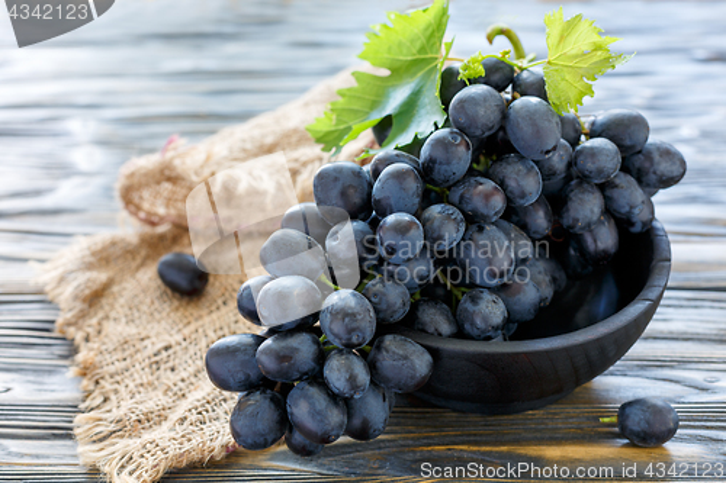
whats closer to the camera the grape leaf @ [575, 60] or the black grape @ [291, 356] The black grape is closer to the camera.
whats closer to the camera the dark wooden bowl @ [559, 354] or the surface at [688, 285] The dark wooden bowl @ [559, 354] is closer to the camera.
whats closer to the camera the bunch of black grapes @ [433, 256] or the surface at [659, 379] The bunch of black grapes @ [433, 256] is closer to the camera.
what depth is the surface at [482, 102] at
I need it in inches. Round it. Looks like 11 in.
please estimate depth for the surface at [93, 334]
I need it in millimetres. That's 384 mm.
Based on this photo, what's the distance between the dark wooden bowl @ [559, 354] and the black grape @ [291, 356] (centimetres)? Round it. About 10 cm apart.
